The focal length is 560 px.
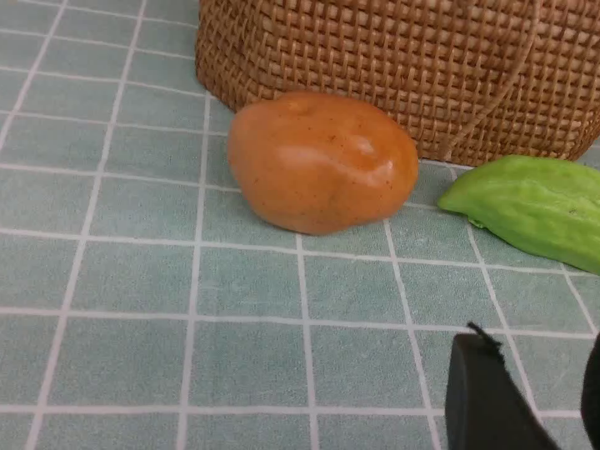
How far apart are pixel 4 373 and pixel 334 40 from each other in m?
0.200

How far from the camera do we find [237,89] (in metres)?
0.315

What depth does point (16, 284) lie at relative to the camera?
224mm

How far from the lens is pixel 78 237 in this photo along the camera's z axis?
0.246 meters

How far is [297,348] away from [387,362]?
0.038 metres

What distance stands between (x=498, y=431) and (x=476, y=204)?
0.209 metres

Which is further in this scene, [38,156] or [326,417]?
[38,156]

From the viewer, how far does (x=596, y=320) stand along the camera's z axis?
10.98 inches

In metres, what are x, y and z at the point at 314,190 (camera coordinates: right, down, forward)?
(0.006, -0.015, 0.243)

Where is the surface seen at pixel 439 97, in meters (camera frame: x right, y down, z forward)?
(0.073, -0.067, 0.295)

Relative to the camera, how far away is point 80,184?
0.884 ft

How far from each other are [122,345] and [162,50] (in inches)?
8.66

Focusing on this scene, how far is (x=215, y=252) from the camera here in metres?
0.257

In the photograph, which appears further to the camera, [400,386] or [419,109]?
[419,109]

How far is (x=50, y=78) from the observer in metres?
0.322

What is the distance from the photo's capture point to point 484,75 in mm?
286

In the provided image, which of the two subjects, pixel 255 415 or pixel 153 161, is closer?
pixel 255 415

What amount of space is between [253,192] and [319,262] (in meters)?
0.046

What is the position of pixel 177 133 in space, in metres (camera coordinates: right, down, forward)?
(-0.067, -0.050, 0.311)

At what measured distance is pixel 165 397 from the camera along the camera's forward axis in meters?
0.203

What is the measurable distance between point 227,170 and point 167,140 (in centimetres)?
3.7
